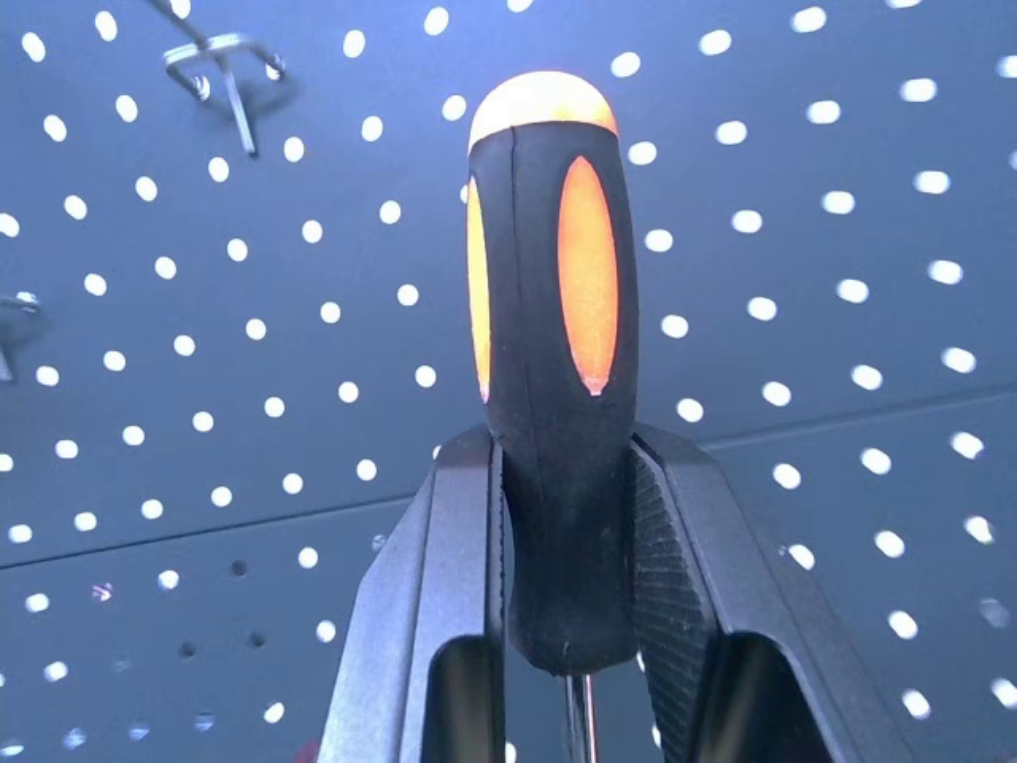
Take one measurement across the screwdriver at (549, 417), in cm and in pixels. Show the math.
Real size ≈ 2.0 cm
Opposite edges: (488, 422), (633, 412)
Size in the image = √((633 - 488)² + (422 - 412)²) = 145 px
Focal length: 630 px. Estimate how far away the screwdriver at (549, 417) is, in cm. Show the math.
Depth = focal length · real size / size in the image = 630 · 2.0 / 145 = 8.7 cm
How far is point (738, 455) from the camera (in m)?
0.171
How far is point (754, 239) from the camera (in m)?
0.169
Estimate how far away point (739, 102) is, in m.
0.168
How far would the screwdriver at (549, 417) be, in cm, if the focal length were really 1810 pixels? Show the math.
Depth = focal length · real size / size in the image = 1810 · 2.0 / 145 = 25.0 cm
